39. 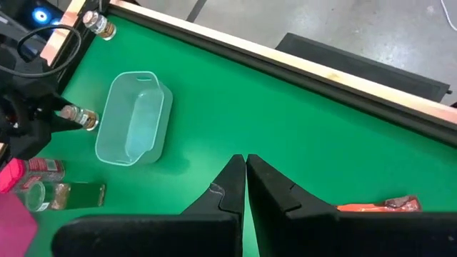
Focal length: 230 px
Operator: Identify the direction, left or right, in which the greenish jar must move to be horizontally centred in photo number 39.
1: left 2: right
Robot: 2: right
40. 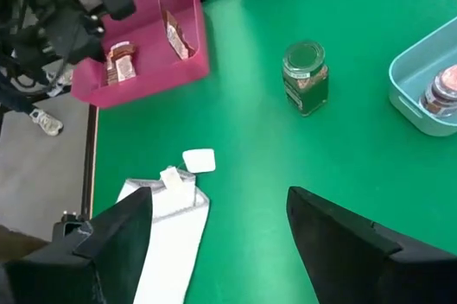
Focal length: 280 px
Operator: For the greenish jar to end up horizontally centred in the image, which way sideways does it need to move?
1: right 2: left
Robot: 2: left
